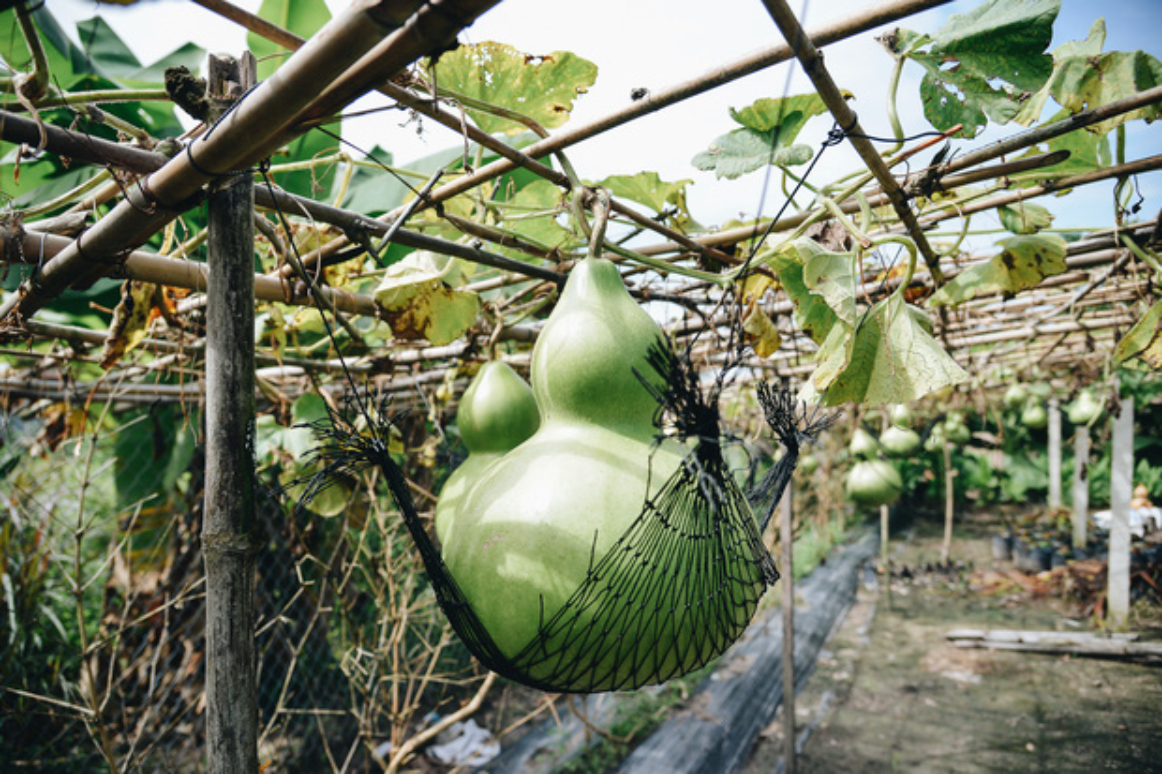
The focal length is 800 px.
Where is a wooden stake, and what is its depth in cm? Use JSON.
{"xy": [1121, 514], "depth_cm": 475.8}
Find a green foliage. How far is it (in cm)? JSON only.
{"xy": [514, 83], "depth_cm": 92.9}
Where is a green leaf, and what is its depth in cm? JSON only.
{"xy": [881, 360], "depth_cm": 86.6}
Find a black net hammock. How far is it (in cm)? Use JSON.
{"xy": [645, 566], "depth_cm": 68.9}
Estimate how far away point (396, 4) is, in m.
0.496
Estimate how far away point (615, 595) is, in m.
0.667
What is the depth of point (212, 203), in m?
0.734
